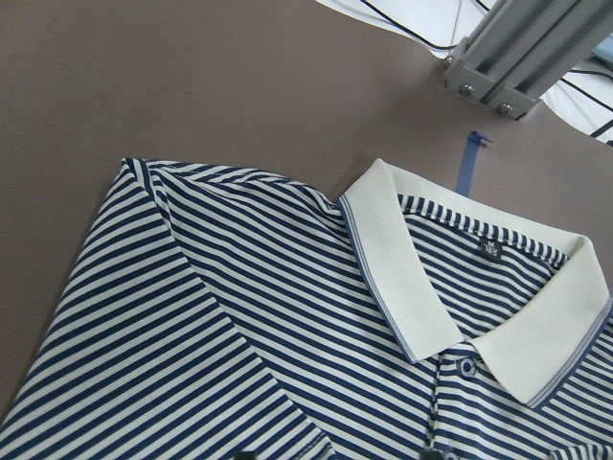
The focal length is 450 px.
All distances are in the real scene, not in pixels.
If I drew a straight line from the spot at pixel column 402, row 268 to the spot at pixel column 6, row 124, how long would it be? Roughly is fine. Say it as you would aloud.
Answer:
twenty-three centimetres
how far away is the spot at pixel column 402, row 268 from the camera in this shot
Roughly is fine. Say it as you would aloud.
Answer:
twenty-five centimetres
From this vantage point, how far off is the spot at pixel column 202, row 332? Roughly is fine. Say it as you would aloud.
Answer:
twenty-one centimetres
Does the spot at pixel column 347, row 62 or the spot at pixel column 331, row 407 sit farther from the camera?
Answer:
the spot at pixel column 347, row 62
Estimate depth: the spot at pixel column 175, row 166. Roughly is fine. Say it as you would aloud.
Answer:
twenty-five centimetres
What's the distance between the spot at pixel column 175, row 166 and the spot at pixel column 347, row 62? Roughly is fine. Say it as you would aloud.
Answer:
fifteen centimetres
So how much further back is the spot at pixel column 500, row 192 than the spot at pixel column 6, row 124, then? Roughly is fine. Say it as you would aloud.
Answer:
eight centimetres
